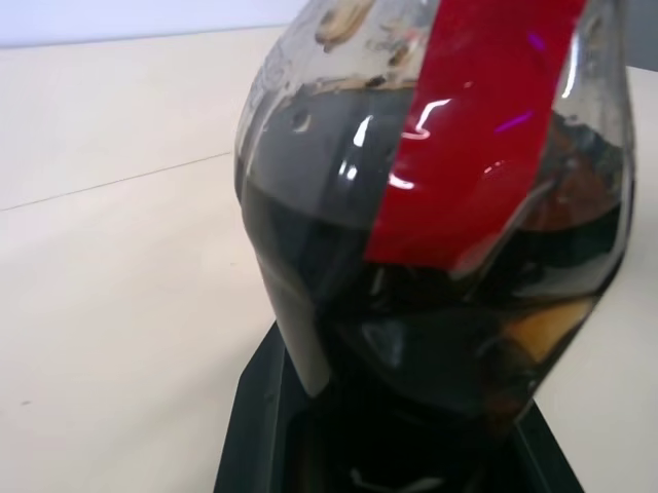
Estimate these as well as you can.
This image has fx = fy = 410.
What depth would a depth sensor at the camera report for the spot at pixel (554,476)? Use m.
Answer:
0.065 m.
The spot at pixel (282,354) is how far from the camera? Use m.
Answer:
0.068 m.
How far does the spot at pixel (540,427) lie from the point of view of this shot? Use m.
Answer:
0.067 m.
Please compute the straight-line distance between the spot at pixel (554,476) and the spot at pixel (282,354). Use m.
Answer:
0.048 m.
